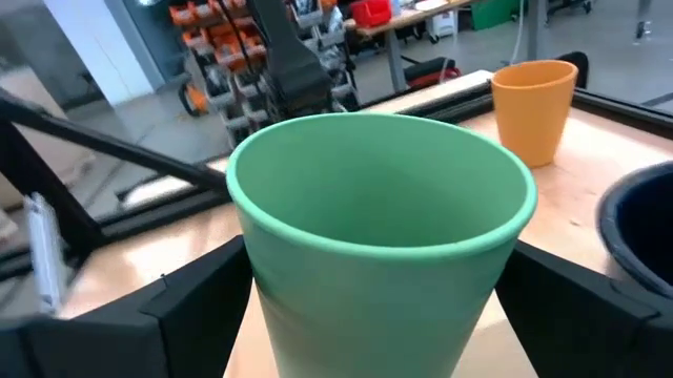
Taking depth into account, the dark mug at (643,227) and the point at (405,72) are 249.7 cm apart.
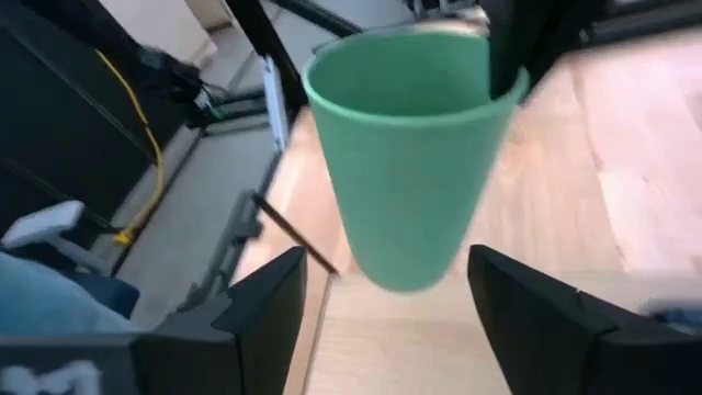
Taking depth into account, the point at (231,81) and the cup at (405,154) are 318.2 cm apart.
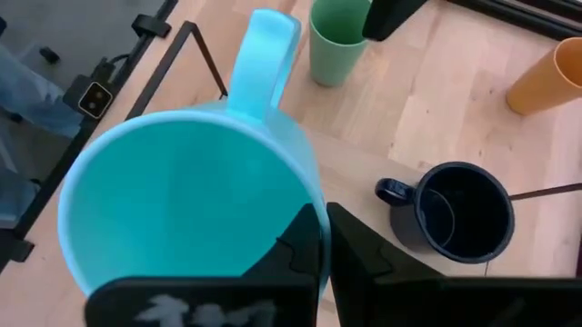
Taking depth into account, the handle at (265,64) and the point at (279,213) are 7.3 cm apart.
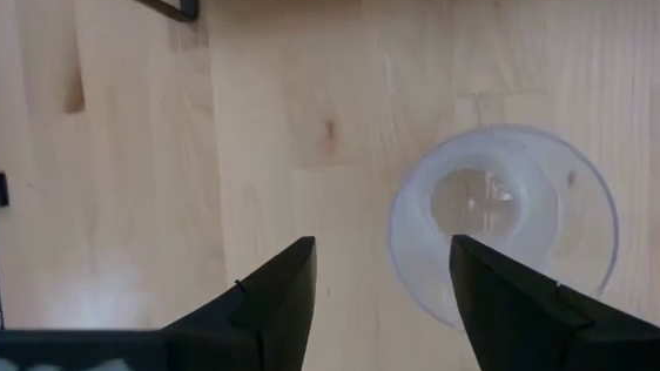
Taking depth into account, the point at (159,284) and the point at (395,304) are 15.4 cm apart.
